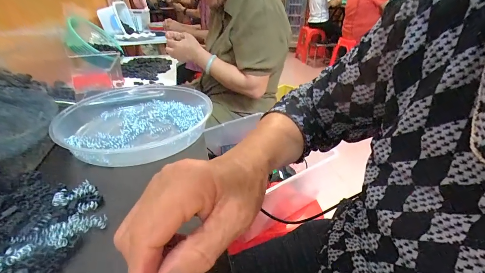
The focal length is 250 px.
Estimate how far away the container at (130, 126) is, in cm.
43.4
